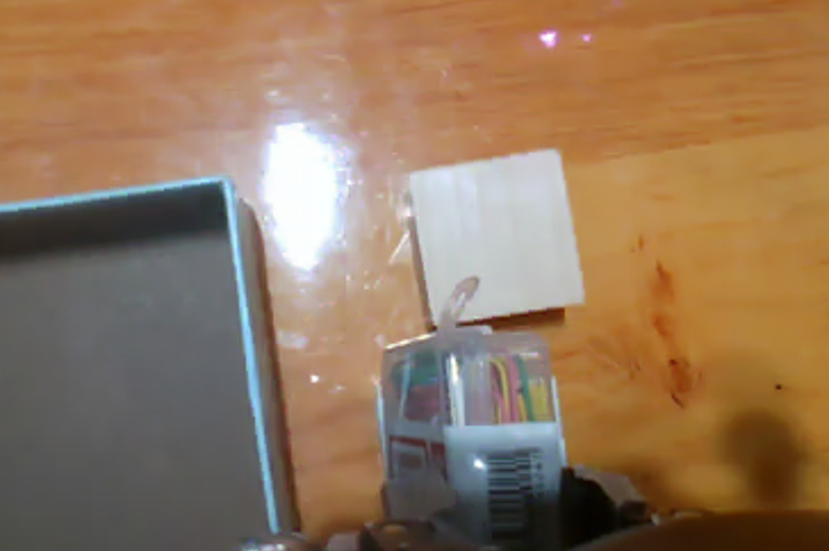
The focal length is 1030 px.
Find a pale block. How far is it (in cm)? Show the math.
Pixel: (488, 206)
Opposite edges: (483, 160), (508, 315)
Span in the image = √((508 − 483)² + (315 − 160)²) = 157 px
Real span ≈ 4.9 cm
Distance = focal length × real span ÷ span in the image = 1030 × 4.9 ÷ 157 = 32.1 cm
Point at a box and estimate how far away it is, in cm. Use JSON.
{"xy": [14, 351], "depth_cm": 35.1}
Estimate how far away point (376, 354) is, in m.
0.363
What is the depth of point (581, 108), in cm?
37.2
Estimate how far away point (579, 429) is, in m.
0.364
